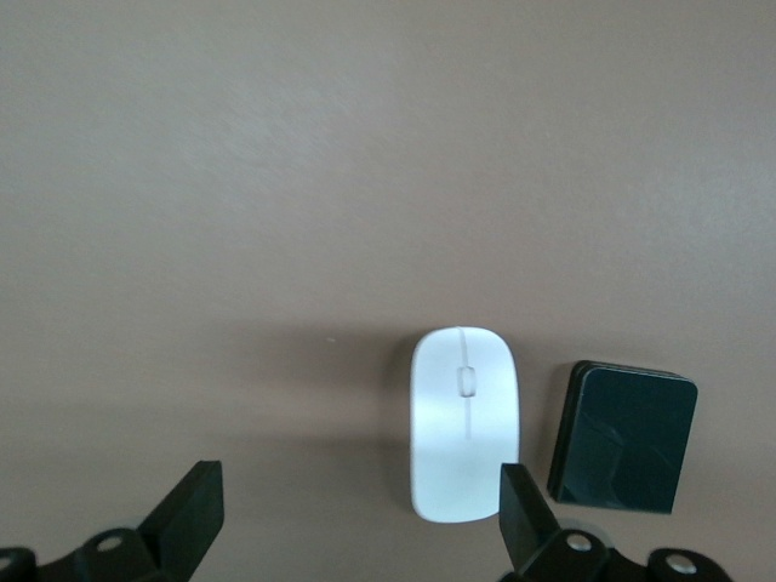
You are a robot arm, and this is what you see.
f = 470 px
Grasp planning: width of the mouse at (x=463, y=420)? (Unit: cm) Around 6.0 centimetres across.
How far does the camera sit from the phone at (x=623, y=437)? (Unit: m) It's 0.276 metres away.
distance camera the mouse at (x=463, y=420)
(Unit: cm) Maybe 25.2 centimetres.
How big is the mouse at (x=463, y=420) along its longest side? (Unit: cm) 11.3 centimetres, roughly.
